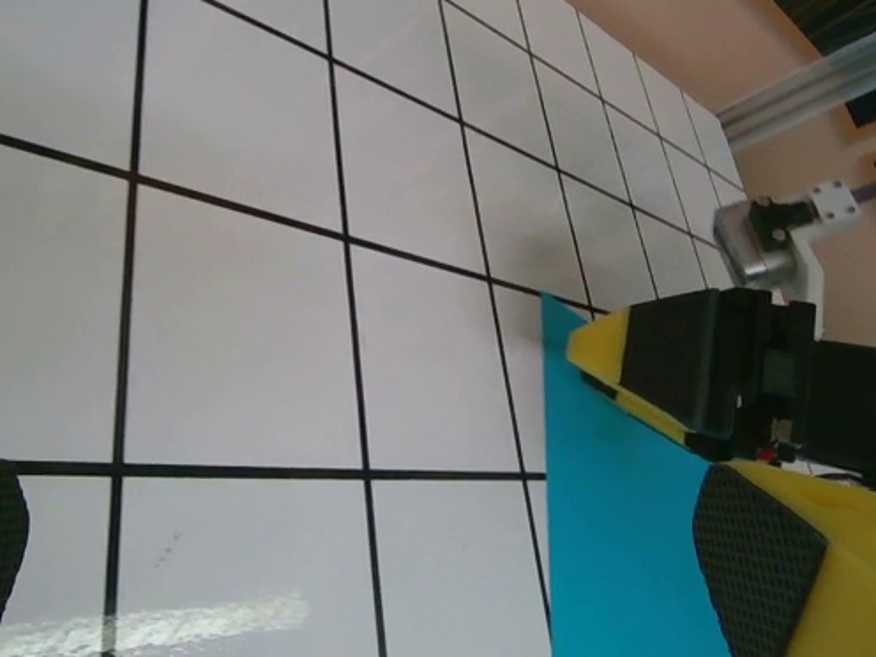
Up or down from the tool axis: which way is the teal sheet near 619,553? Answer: down
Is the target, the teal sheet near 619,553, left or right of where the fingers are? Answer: right
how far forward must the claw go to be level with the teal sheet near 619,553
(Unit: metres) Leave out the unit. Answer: 0.180
